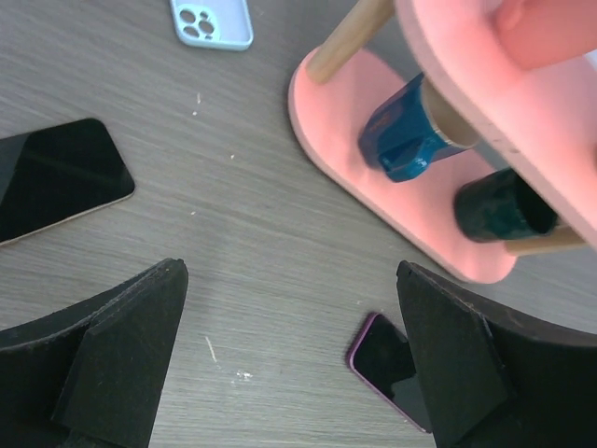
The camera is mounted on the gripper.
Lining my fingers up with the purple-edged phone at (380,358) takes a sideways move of 9 cm to the right.
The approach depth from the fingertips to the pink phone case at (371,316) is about 10 cm.
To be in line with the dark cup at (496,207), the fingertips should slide 23 cm to the right.
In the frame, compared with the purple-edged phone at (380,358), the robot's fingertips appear higher.
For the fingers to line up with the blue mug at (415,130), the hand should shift 11 cm to the right.
